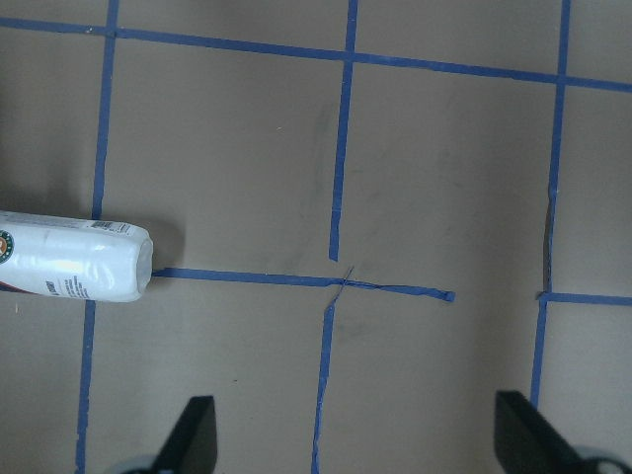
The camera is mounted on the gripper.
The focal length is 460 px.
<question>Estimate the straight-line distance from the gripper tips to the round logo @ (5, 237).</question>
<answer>36.7 centimeters.</answer>
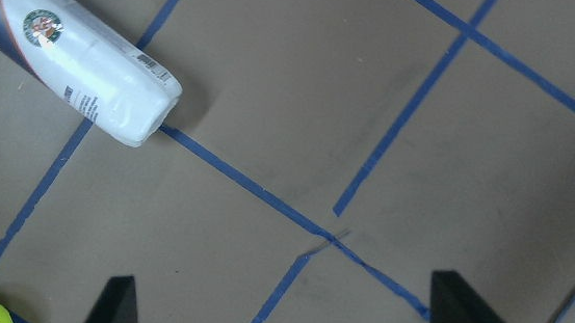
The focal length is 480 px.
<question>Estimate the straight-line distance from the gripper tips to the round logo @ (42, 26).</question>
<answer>30.9 centimeters.</answer>
